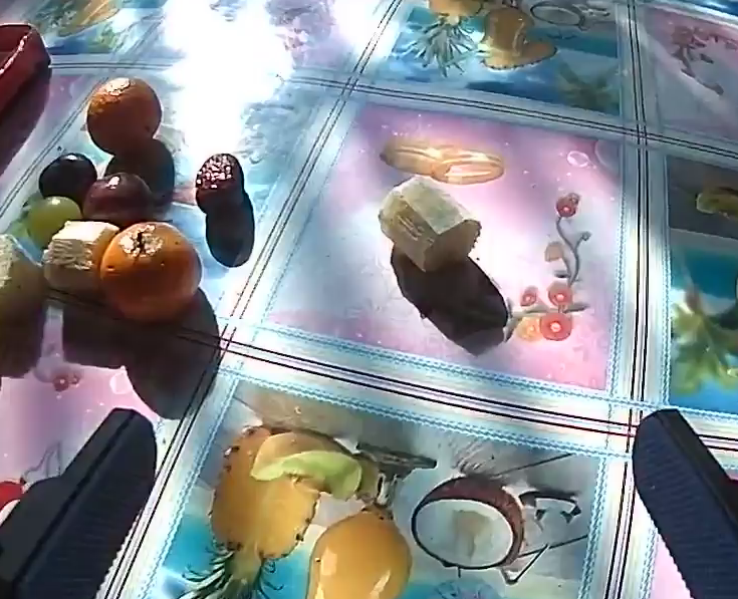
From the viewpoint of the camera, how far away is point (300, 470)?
18.5 centimetres

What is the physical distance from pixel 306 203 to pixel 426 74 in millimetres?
100

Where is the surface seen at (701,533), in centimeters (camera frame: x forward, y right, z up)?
(8.1, 5.1, -3.7)

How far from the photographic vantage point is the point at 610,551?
0.162 m

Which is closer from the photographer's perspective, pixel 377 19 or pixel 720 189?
pixel 720 189

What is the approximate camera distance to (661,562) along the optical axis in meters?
0.158

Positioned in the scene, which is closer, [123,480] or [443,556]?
[123,480]

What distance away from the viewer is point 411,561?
0.167 meters

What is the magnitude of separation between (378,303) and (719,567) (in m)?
0.157

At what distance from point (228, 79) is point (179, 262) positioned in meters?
0.136

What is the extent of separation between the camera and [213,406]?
0.651 feet

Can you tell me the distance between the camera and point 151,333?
0.708ft

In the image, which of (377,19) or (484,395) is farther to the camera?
(377,19)

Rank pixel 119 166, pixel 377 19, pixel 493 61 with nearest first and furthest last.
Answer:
pixel 119 166
pixel 493 61
pixel 377 19

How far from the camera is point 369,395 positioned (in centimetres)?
19.9

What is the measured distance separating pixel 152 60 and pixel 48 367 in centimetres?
19.0

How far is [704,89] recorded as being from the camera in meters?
0.279

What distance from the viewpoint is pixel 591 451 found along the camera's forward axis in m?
0.181

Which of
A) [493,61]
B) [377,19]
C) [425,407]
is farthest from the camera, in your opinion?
[377,19]

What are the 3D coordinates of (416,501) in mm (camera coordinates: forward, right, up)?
(178, 14, -60)

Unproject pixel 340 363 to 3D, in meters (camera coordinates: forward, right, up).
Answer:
(0.205, -0.009, -0.021)

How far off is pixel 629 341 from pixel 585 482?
0.179ft

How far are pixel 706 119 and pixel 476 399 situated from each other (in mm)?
192
